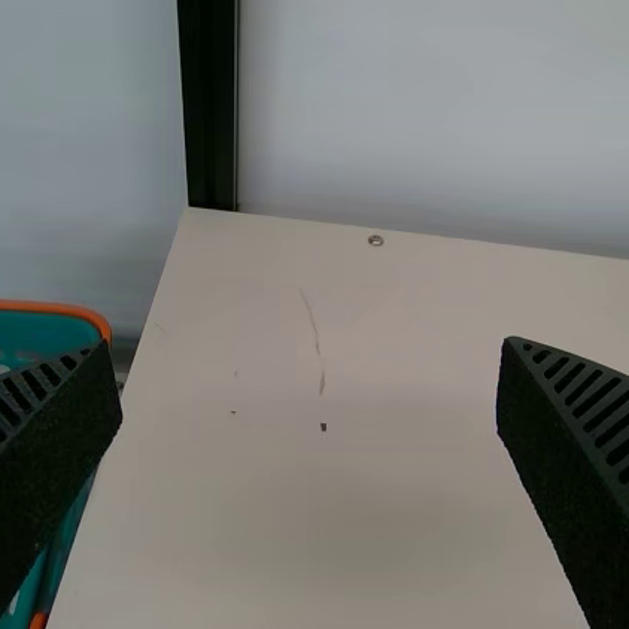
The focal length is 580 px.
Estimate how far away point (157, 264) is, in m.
0.614
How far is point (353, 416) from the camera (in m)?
0.383
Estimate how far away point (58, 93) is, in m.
0.484
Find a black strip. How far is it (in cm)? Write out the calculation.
Location: (206, 140)
Endpoints: (184, 105), (236, 105)
Apparent size = 236 - 184 = 52 px
Actual size: about 4.0 cm
Depth = focal length * actual size / apparent size = 580 * 4.0 / 52 = 44.6 cm
